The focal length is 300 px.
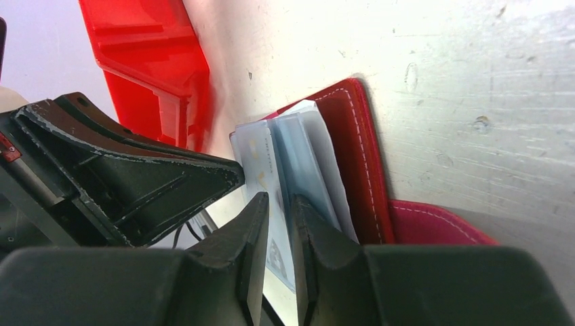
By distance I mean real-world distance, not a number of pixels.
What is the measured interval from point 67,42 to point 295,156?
666mm

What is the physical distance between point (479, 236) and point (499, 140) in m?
0.025

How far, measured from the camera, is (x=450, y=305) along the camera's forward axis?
30 millimetres

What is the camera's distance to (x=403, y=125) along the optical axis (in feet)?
0.275

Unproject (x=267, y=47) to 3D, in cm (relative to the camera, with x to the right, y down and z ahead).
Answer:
(-0.9, -5.6, 14.3)

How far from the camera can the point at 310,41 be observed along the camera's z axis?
0.365 feet

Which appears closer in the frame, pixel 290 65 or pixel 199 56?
pixel 290 65

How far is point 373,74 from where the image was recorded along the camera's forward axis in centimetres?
8.8

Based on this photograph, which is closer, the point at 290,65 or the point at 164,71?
the point at 290,65

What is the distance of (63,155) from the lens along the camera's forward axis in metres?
0.161

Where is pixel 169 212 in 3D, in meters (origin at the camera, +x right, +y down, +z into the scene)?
(-0.075, 0.032, 0.190)

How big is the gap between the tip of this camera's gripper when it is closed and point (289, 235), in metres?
0.023

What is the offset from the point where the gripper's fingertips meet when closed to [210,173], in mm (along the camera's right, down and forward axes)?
(-45, -11, 39)

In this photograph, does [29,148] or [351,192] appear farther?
[29,148]

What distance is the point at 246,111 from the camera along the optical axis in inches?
7.68

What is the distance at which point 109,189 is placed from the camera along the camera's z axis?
178 mm

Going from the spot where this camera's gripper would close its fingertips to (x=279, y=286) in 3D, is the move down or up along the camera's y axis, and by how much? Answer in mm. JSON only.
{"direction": "down", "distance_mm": 85}

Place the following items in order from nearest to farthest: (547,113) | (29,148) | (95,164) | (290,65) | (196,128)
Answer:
(547,113)
(290,65)
(29,148)
(95,164)
(196,128)

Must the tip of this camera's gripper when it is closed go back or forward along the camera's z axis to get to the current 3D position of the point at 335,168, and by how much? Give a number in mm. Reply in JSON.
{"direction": "back", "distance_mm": 37}

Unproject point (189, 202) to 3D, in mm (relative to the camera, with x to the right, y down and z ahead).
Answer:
(-62, 26, 191)

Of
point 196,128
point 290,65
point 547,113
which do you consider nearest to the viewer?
point 547,113

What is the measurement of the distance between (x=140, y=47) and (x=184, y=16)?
0.176ft

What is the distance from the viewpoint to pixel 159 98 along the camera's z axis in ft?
0.779

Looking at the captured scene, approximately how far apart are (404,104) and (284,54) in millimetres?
68

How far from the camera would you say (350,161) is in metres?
0.106

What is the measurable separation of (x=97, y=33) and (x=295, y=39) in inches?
6.78

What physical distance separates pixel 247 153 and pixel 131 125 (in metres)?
0.200
